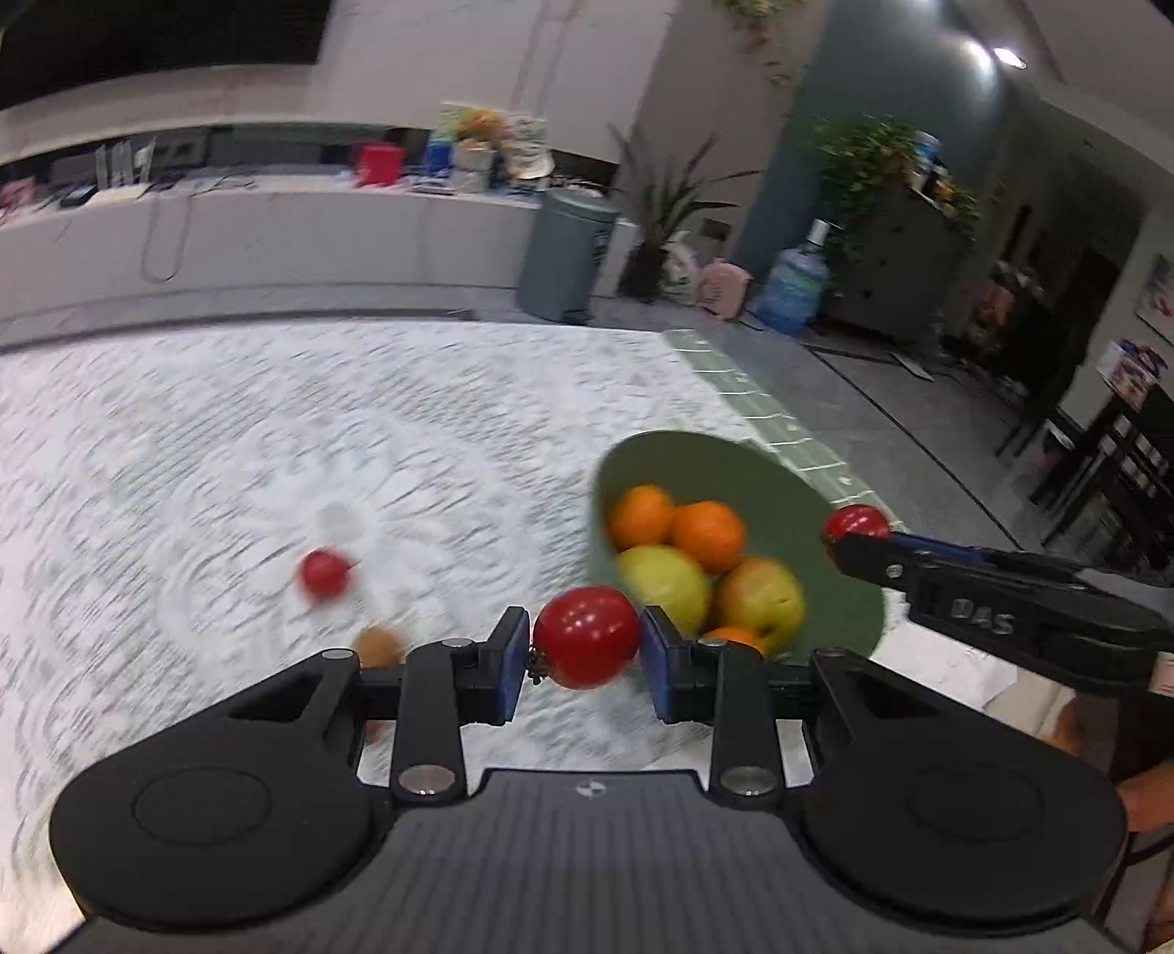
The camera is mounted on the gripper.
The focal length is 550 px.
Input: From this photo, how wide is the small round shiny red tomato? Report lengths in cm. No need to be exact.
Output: My estimate is 3 centimetres.
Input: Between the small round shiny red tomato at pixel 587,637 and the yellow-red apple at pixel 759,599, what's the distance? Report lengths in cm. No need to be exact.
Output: Roughly 20 centimetres in a straight line.
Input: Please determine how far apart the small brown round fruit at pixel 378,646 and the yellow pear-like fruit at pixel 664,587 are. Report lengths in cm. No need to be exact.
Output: Best guess: 15 centimetres.
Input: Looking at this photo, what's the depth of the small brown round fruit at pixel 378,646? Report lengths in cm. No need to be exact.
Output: Its depth is about 25 centimetres.
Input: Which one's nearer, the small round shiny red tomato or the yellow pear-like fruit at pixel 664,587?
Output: That would be the small round shiny red tomato.
